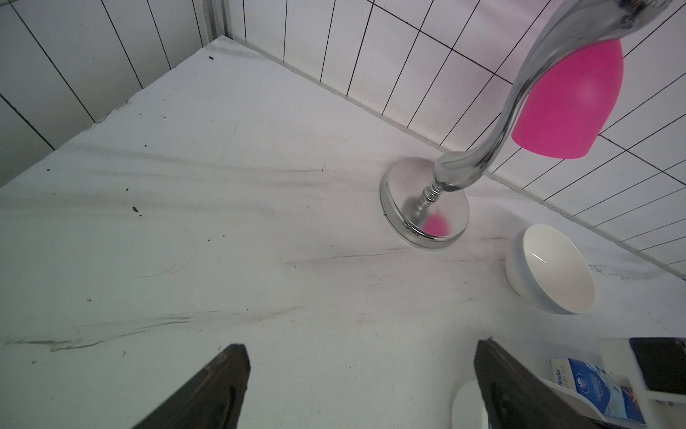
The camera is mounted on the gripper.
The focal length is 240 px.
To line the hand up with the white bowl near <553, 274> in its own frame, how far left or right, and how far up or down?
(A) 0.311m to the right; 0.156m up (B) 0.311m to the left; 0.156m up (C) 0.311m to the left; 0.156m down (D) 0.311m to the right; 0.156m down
D
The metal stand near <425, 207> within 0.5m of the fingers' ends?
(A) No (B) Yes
B
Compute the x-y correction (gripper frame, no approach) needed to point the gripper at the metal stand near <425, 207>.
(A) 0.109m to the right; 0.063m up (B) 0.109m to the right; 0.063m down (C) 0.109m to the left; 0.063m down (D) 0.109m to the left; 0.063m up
B
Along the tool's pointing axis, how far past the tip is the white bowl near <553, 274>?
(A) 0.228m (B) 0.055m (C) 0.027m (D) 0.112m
A
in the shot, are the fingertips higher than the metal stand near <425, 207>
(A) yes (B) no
B
